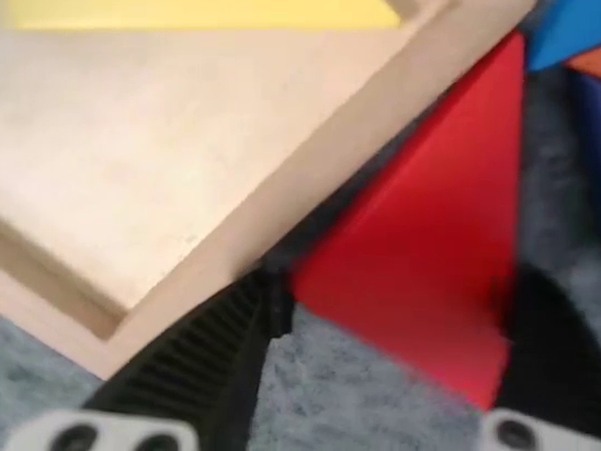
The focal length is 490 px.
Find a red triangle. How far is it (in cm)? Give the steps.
Location: (432, 254)
Opposite edges: (383, 349), (521, 108)
Size in pixels = √((521 − 383)² + (349 − 108)²) = 278 px
True size ≈ 6.4 cm
Depth = focal length × true size / size in pixels = 490 × 6.4 / 278 = 11.3 cm
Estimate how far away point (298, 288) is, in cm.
11.6
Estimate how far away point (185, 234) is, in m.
0.121
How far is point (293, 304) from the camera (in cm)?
12.0
